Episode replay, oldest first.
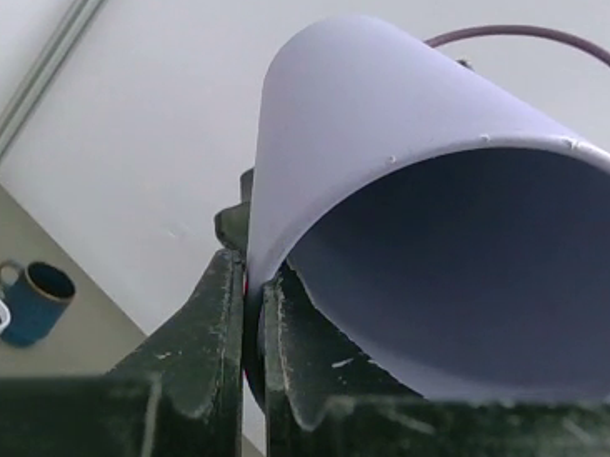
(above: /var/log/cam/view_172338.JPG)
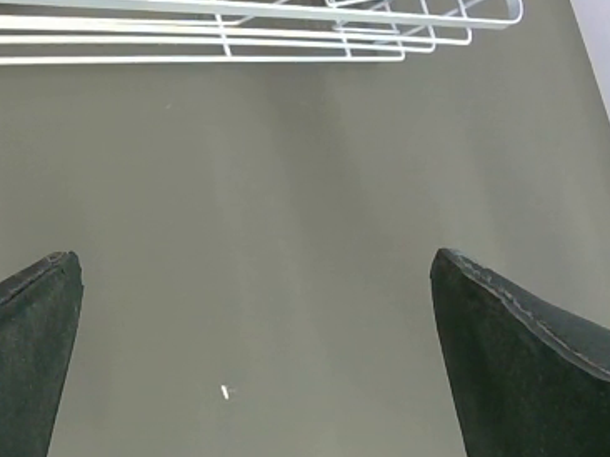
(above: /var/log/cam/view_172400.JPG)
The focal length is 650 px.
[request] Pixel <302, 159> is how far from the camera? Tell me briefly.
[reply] Its depth is about 44 cm.
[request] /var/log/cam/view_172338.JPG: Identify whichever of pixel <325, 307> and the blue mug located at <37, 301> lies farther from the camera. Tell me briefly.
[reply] The blue mug located at <37, 301>, it's more distant.
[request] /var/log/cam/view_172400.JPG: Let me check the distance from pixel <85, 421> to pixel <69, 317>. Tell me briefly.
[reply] Around 20 cm.
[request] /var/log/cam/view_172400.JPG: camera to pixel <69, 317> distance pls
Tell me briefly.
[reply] Approximately 14 cm.
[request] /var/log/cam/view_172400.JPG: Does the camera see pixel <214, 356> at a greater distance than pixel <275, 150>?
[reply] no
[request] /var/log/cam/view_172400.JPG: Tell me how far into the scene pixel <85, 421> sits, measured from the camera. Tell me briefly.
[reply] I'd say 32 cm.
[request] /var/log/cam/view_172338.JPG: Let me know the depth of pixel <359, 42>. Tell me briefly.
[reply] 18 cm.
